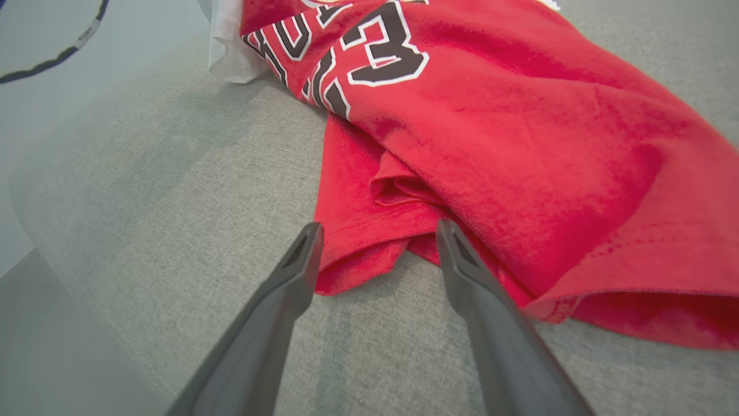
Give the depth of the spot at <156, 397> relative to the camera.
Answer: Roughly 0.148 metres.
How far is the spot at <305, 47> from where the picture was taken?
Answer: Looks like 0.182 metres.
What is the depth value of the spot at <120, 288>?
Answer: That's 0.171 metres.
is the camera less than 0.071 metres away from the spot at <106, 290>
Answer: no
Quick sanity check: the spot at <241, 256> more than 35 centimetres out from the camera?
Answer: no
